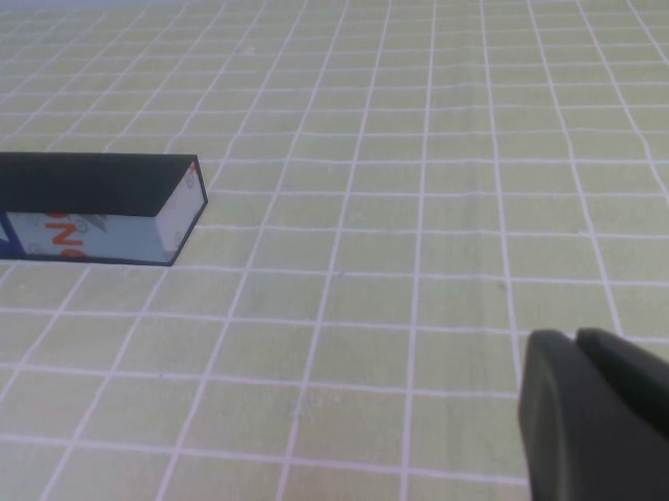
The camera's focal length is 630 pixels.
Query: At what distance from the camera does the case appear (centimeters)? Not visible? Then just say 'not visible'.
Result: 36.8 centimeters
